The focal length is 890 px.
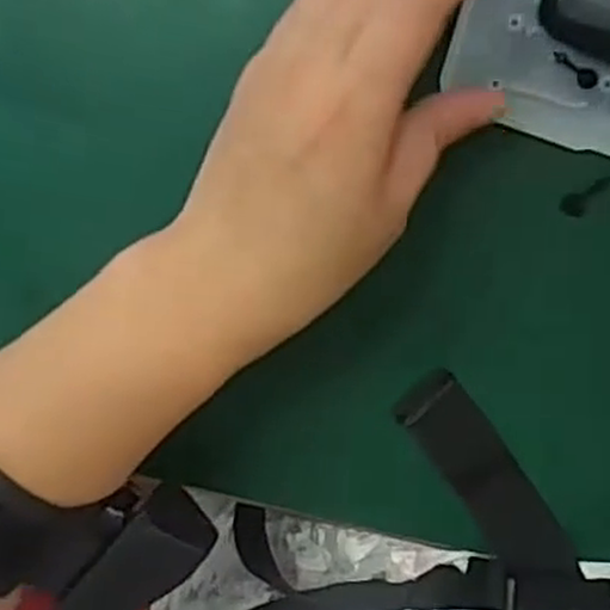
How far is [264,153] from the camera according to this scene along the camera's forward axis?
25.4cm

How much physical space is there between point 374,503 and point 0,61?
0.692 ft

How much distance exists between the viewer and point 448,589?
0.32 meters

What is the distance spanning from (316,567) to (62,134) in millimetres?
192

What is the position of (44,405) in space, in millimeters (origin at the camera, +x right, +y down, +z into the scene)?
(-75, 29, 263)

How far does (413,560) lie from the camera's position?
327mm

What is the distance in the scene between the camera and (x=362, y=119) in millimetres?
245

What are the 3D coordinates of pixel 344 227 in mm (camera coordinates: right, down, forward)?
(12, -22, 254)

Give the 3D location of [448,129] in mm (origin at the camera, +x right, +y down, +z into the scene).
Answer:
(45, -55, 279)

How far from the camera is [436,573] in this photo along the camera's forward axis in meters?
0.32

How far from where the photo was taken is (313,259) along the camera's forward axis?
25.5cm

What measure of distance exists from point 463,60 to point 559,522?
169 mm

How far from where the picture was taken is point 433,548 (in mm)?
328

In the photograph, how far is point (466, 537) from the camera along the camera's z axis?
12.88 inches

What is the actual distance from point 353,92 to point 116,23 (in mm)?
115

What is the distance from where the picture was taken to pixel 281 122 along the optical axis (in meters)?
0.25
